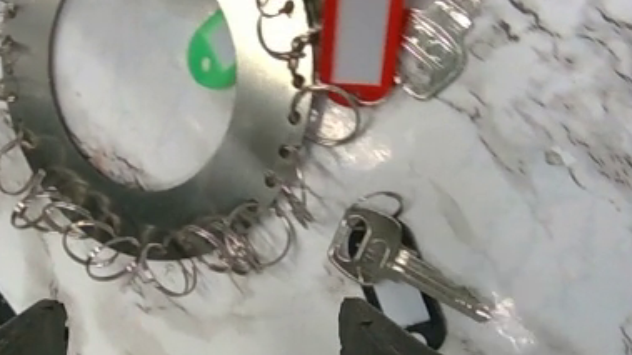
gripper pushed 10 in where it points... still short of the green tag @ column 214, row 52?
no
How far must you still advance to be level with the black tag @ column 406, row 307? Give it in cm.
about 3.4 cm
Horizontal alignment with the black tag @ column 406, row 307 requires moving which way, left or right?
right
